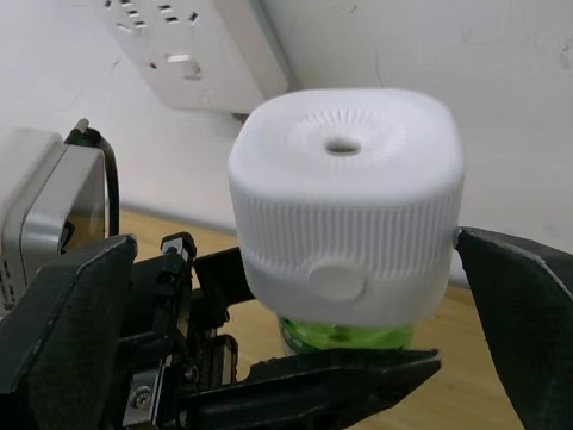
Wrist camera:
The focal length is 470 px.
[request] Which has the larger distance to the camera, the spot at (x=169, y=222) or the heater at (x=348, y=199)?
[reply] the spot at (x=169, y=222)
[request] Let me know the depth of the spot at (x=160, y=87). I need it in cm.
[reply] ~27.0 centimeters
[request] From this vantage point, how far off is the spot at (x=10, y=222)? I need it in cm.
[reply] ~11.2 centimeters
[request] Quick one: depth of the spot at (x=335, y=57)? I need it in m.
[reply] ~0.229 meters
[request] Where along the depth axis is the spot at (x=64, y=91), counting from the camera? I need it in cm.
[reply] ~39.2 centimeters
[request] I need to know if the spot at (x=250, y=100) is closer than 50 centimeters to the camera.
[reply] yes
